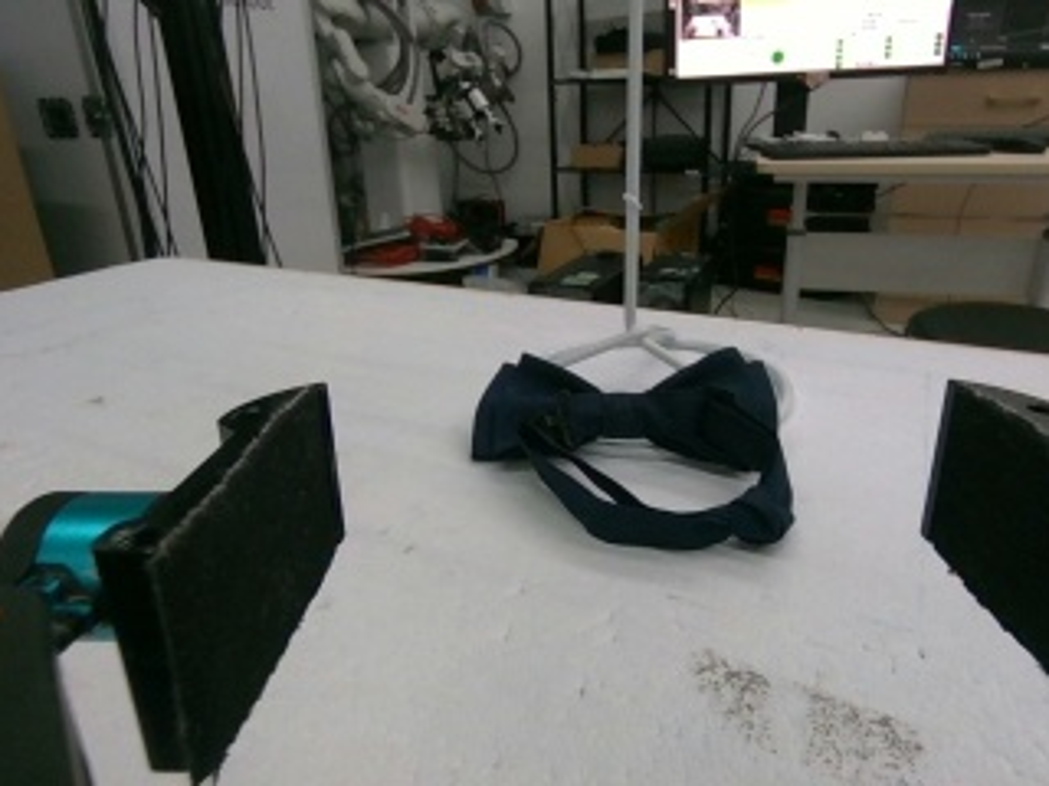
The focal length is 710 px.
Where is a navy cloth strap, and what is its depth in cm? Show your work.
Location: (703, 414)
Edge pixels: (473, 456), (778, 446)
Size in the image = √((778 − 473)² + (456 − 446)²) = 305 px
Actual size ≈ 11.5 cm
Distance from the camera = focal length × actual size ÷ size in the image = 710 × 11.5 ÷ 305 = 26.8 cm
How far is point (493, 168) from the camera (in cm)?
348.7
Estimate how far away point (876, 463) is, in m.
0.271
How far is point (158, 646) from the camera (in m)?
0.060
